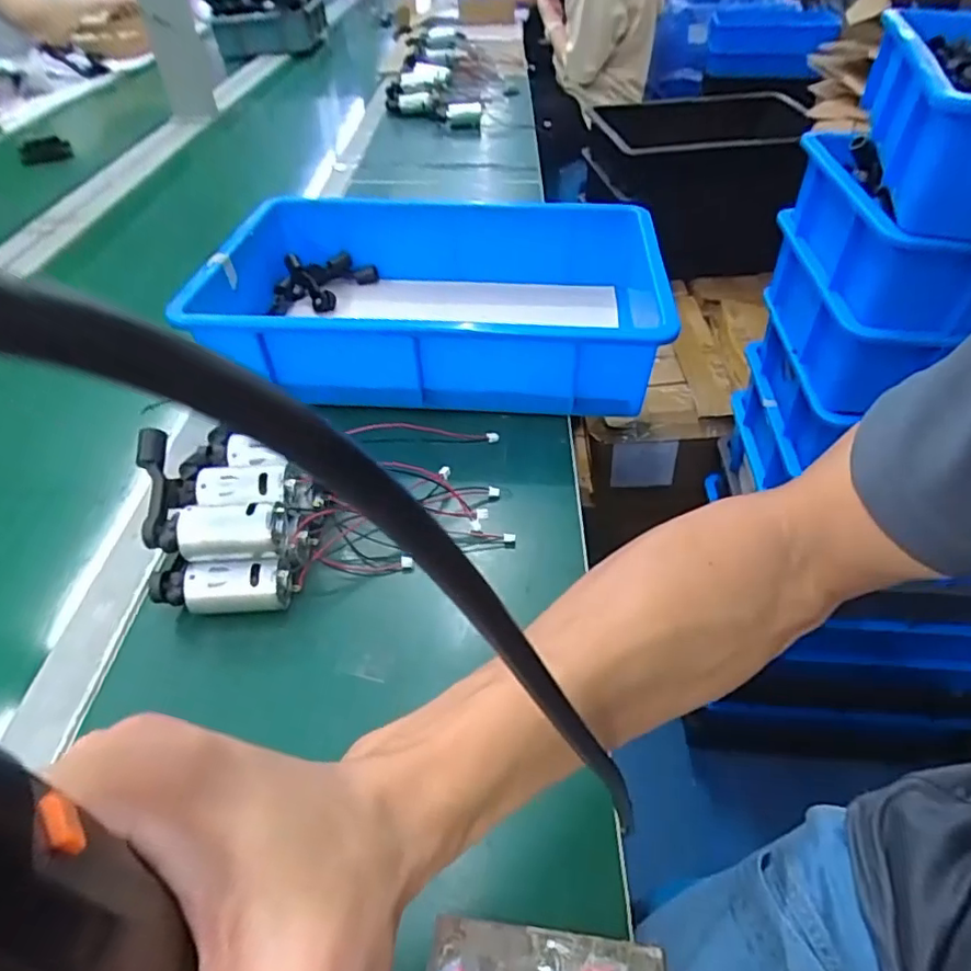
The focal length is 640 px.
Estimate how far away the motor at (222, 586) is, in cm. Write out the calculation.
Opposite edges: (149, 586), (294, 589)
Real span ~ 9.2 cm
Span in the image = sqrt((294 - 149)**2 + (589 - 586)**2) = 145 px
Depth = focal length * real span / span in the image = 640 * 9.2 / 145 = 40.6 cm
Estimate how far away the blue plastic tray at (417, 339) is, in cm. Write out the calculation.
Opposite edges: (167, 307), (681, 320)
Real span ~ 49.6 cm
Span in the image = sqrt((681 - 167)**2 + (320 - 307)**2) = 514 px
Depth = focal length * real span / span in the image = 640 * 49.6 / 514 = 61.8 cm
